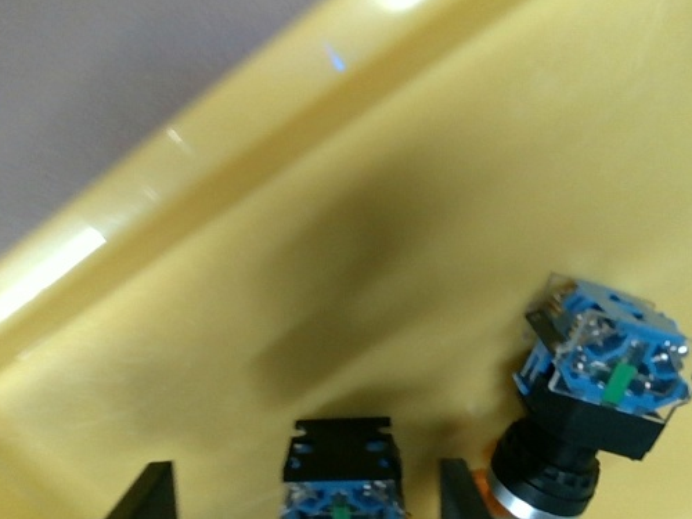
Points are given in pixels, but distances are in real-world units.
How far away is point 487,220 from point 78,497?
178 millimetres

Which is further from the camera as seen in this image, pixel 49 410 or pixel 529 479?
pixel 49 410

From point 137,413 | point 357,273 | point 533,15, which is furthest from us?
point 137,413

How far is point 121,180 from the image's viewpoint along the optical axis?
0.418 feet

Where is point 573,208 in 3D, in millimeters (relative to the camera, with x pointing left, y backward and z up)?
(-62, -147, 14)

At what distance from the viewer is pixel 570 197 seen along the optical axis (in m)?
0.146

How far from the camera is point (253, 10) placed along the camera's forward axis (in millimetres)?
134

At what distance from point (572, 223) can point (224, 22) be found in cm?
10.6

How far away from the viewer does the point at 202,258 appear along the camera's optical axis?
15.9 centimetres

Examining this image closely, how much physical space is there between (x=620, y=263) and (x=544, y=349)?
34mm

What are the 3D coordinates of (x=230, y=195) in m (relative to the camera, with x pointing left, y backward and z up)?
(0.032, -0.147, 0.017)

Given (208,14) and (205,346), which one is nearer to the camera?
(208,14)

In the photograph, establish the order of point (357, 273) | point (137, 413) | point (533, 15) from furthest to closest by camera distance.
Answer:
1. point (137, 413)
2. point (357, 273)
3. point (533, 15)

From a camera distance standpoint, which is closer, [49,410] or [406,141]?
[406,141]

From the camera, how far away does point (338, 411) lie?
0.575 feet

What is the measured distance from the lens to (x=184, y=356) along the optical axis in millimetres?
171

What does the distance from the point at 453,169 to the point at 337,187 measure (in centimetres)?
3.2

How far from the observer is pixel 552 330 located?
0.468ft

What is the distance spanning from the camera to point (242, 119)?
120mm

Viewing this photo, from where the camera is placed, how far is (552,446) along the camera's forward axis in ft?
0.479

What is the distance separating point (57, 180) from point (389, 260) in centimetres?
9.8

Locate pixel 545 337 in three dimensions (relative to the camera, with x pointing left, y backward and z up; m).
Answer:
(-0.054, -0.144, -0.021)

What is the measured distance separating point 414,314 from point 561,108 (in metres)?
0.069
